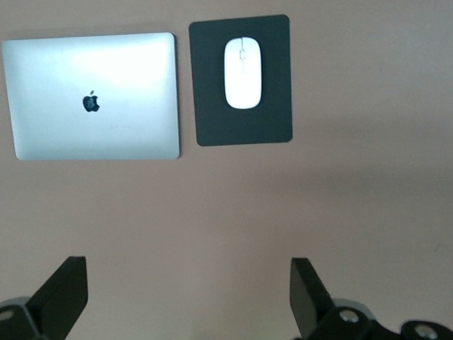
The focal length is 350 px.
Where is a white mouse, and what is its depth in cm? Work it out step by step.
Position in the image: (241, 62)
Edge pixels: (243, 38), (243, 108)
Size in pixels = 108 - 38 = 70 px
True size ≈ 11.4 cm
Depth = focal length · true size / size in pixels = 350 · 11.4 / 70 = 57.0 cm
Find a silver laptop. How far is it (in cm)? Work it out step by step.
Position in the image: (93, 97)
Edge pixels: (9, 103), (176, 95)
Size in pixels = √((176 - 9)² + (103 - 95)²) = 167 px
True size ≈ 30.5 cm
Depth = focal length · true size / size in pixels = 350 · 30.5 / 167 = 63.9 cm
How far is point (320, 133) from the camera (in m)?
0.585
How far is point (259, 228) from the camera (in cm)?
62.5
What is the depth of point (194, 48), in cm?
57.6
